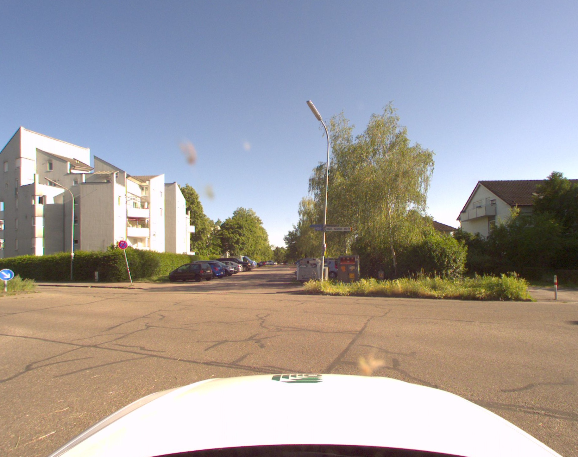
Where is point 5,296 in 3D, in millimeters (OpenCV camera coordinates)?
(-14274, 3410, 15431)

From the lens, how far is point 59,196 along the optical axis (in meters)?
43.1

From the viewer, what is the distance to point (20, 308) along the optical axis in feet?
37.2

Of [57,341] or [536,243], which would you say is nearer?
[57,341]

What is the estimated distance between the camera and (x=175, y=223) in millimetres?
57279

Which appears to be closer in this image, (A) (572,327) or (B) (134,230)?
(A) (572,327)

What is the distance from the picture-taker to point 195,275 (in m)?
23.5

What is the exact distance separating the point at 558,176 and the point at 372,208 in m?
22.8

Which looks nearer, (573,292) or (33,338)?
(33,338)

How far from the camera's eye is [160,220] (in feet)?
166

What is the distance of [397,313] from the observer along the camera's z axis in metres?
8.61

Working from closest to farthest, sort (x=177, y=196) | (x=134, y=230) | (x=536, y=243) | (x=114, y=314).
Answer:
(x=114, y=314) → (x=536, y=243) → (x=134, y=230) → (x=177, y=196)

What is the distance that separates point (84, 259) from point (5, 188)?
91.1ft

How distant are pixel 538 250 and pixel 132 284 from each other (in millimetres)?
26705

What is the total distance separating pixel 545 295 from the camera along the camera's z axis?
12334 mm

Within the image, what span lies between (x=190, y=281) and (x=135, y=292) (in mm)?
6966

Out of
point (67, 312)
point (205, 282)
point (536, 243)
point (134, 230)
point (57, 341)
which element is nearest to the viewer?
point (57, 341)

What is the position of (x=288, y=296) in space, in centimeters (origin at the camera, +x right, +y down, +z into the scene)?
(1, 318, 1429)

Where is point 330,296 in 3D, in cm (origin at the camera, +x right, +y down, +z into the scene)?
(190, 310, 1376)

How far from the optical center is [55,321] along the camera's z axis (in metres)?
8.54

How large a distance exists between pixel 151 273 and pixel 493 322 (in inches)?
1158

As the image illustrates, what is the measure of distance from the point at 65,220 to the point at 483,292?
4958 centimetres

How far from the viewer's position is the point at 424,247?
1776 centimetres
